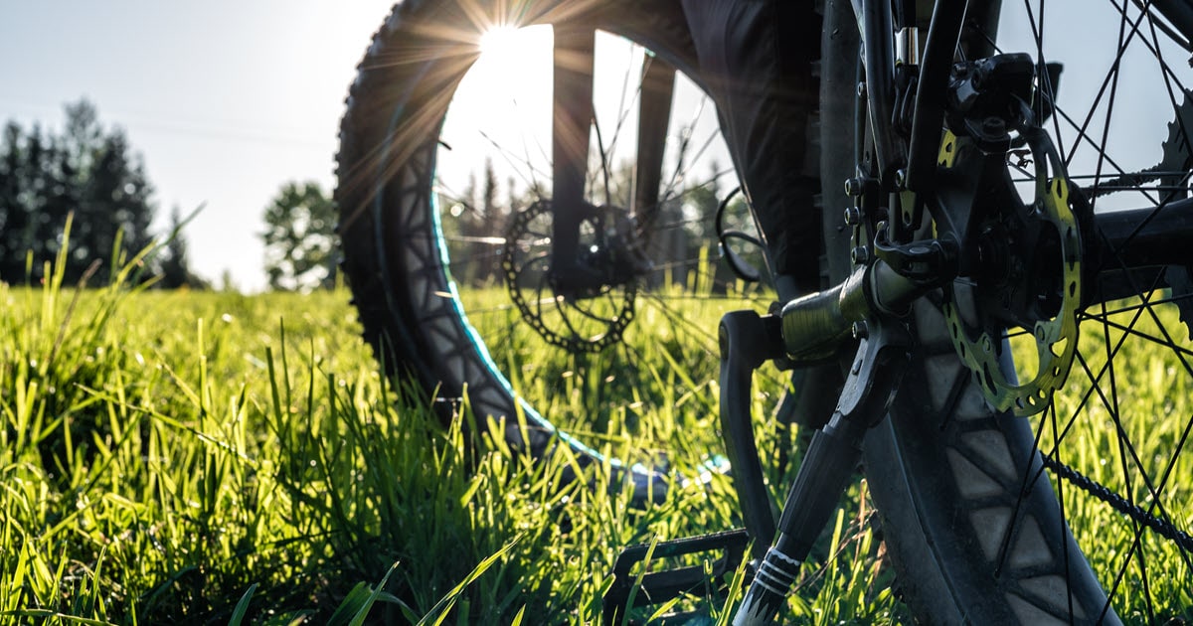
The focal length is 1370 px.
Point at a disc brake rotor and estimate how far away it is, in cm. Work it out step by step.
Location: (1043, 329)
Edge pixels: (1007, 407), (1048, 138)
Apparent span = sqrt((1048 - 1007)^2 + (407 - 138)^2) = 272 px
Physical span ≈ 16.5 cm
Distance = focal length * physical span / apparent span = 1370 * 16.5 / 272 = 83.1 cm
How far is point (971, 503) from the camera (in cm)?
100.6
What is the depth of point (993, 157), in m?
0.853
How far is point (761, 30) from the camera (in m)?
1.106
